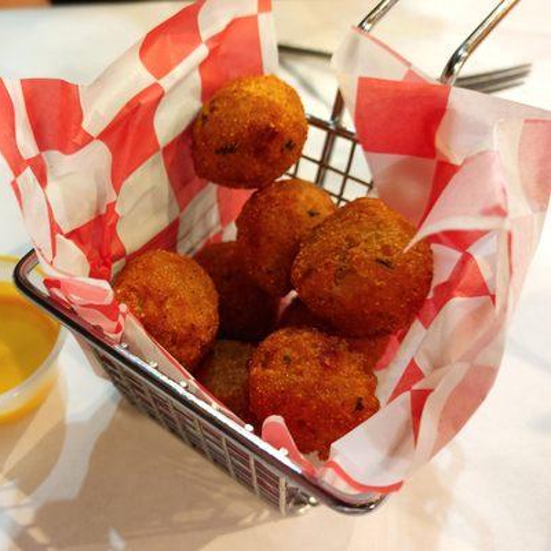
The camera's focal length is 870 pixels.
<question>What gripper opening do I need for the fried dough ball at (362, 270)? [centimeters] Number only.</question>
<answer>4.5</answer>
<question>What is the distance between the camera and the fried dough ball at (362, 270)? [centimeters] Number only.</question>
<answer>28.4</answer>
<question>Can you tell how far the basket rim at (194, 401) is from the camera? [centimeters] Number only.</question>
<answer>24.2</answer>
